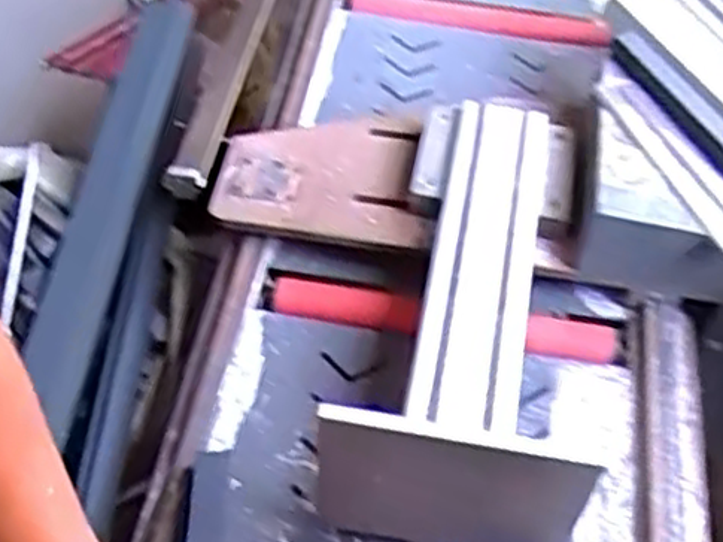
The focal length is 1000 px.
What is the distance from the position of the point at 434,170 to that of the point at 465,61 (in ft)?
0.927

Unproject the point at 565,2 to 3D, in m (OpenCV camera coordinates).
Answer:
(0.249, -0.328, 1.220)

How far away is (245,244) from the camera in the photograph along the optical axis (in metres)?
0.904

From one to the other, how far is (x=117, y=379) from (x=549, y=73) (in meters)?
0.588

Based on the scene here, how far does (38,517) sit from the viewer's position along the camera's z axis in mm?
542

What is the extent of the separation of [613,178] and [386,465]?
1.121ft

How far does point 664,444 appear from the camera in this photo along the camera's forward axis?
80.9 centimetres

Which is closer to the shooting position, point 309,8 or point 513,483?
point 513,483

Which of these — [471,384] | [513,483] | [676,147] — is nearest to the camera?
[513,483]

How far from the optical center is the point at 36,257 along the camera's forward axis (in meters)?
0.978

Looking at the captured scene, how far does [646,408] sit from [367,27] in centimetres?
57.9

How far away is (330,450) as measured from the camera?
66.1cm

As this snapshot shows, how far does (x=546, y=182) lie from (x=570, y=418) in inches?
8.74

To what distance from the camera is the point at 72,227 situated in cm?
100.0

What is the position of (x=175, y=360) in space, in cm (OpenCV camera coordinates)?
(-17.1, 8.2, 91.7)

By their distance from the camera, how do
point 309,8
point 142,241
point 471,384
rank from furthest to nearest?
1. point 309,8
2. point 142,241
3. point 471,384

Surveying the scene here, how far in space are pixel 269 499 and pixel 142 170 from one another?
16.85 inches

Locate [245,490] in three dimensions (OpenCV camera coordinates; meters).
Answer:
(-0.089, 0.169, 0.765)

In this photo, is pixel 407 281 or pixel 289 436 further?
pixel 407 281

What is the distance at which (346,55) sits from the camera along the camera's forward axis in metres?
1.140

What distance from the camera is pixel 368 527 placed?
727 mm

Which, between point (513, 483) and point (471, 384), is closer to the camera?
point (513, 483)

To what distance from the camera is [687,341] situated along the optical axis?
90.6 centimetres
